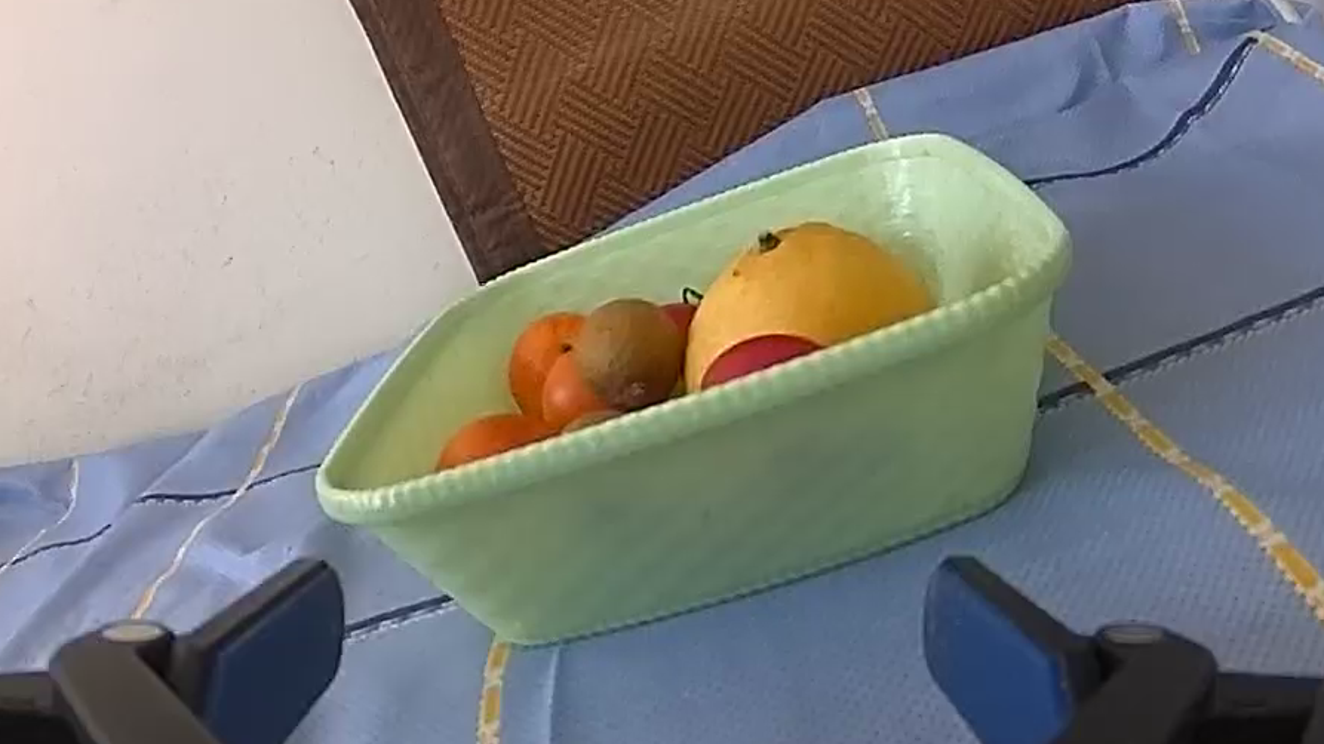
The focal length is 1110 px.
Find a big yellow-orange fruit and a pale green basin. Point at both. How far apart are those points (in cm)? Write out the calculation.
Big yellow-orange fruit: pixel (816, 289), depth ≈ 23.9 cm
Pale green basin: pixel (727, 520), depth ≈ 21.8 cm
Difference across the image ≈ 5.1 cm
Depth difference = 23.9 - 21.8 = 2.1 cm
Distance = sqrt(difference across the image^2 + depth difference^2) = sqrt(5.1^2 + 2.1^2) = 5.5 cm
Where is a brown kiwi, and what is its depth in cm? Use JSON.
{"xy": [629, 353], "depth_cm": 26.1}
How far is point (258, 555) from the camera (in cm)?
35.2
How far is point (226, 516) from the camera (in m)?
0.416
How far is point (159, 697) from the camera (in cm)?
7.7
